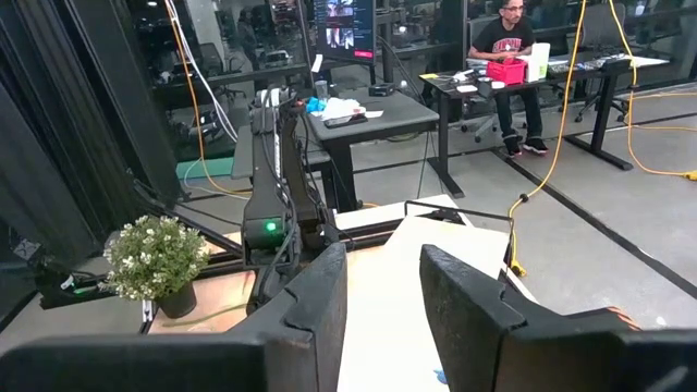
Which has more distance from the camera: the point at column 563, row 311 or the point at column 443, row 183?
The point at column 443, row 183
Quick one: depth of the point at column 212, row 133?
11.6 feet
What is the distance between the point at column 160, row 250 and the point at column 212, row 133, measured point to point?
10.3 feet
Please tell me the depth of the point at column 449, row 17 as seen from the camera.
11.5 feet
